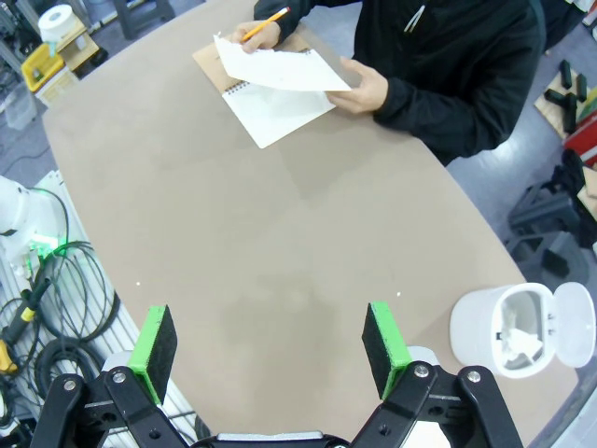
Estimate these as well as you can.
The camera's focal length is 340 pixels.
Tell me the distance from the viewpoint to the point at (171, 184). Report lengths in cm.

Approximately 55.4 cm.

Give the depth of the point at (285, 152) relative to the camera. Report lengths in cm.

The point at (285, 152) sits about 57.0 cm away.

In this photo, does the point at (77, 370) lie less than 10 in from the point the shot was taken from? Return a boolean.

False

